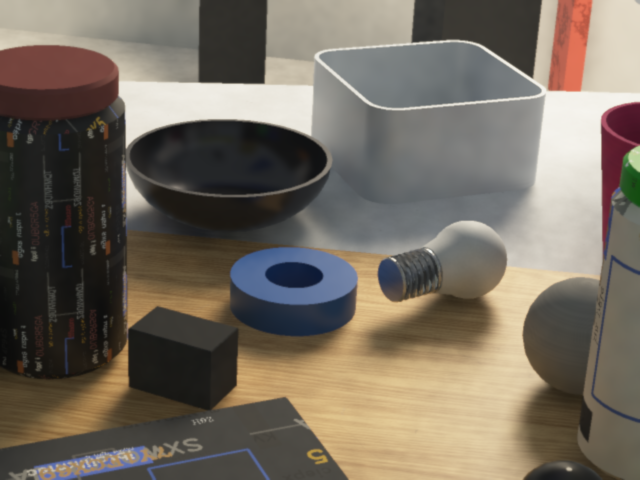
[request] Depth of the block near (182, 357) from the viewer? Reply in plain English.
[reply] The depth is 27.7 inches.
[request] Depth of the bulb near (447, 265) from the viewer? Reply in plain English.
[reply] The depth is 31.5 inches.
[request] Depth of the bowl near (228, 171) from the viewer? Reply in plain English.
[reply] The depth is 37.6 inches.
